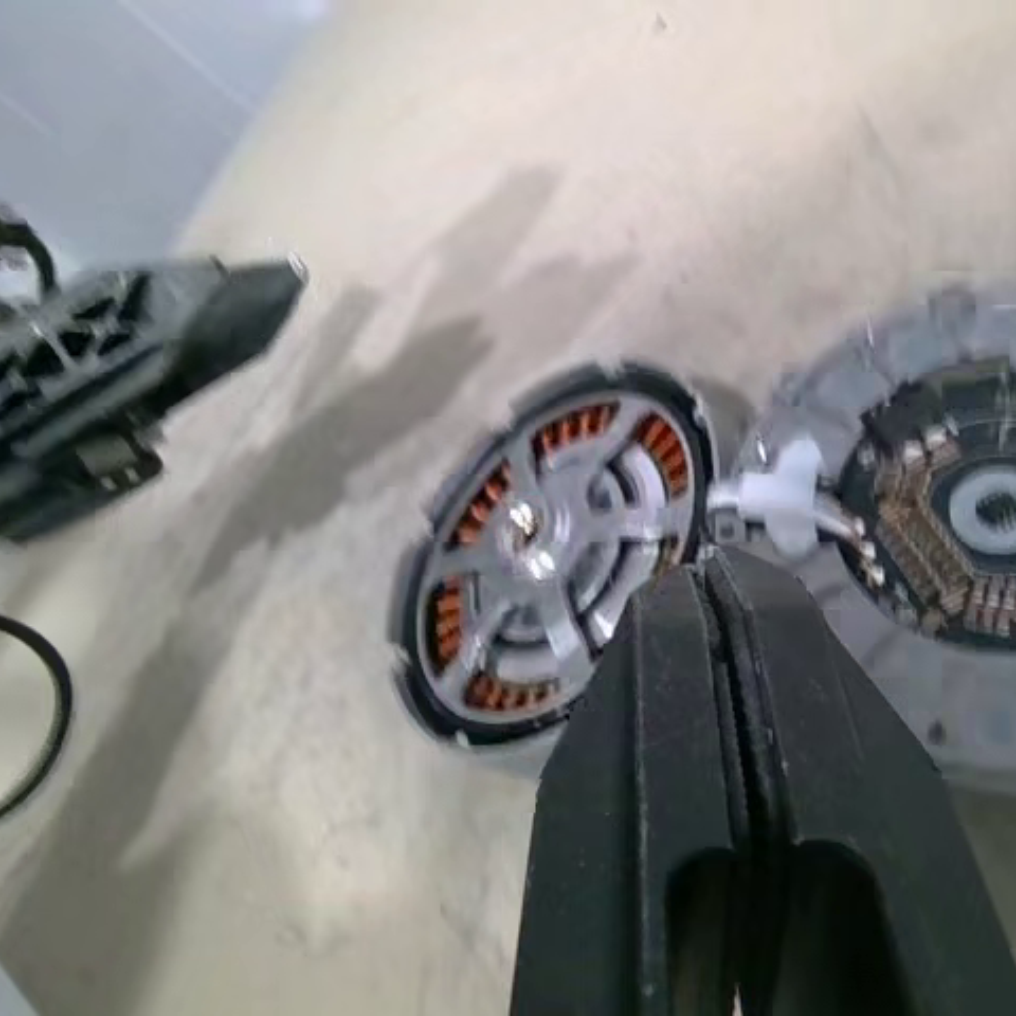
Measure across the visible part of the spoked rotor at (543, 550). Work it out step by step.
True span ≈ 9.3 cm
Opposite edges: (414, 714), (678, 381)
Span in pixels = sqrt((678 - 414)^2 + (714 - 381)^2) = 425 px
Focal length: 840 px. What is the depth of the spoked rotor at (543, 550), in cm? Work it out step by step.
Depth = focal length * true span / span in pixels = 840 * 9.3 / 425 = 18.4 cm
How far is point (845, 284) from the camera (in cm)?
18.6
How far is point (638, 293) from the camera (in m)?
0.235
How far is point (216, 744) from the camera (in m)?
0.264
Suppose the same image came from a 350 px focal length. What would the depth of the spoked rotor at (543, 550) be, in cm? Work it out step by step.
Depth = focal length * true span / span in pixels = 350 * 9.3 / 425 = 7.7 cm
